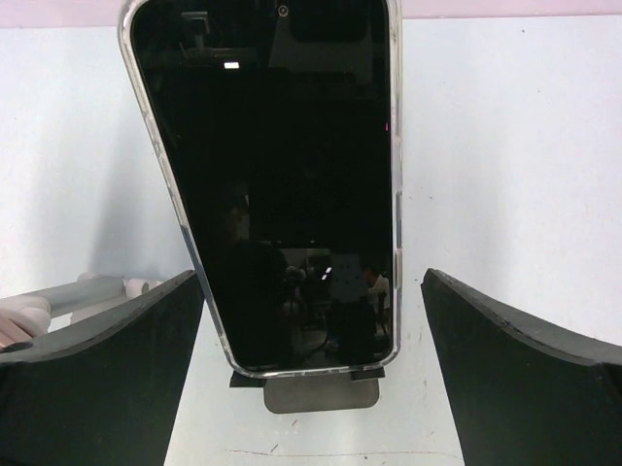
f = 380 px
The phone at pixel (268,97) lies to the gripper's left.
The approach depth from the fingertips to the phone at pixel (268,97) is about 1.6 cm.
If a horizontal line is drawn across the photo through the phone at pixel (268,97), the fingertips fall below it.
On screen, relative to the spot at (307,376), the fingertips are higher.
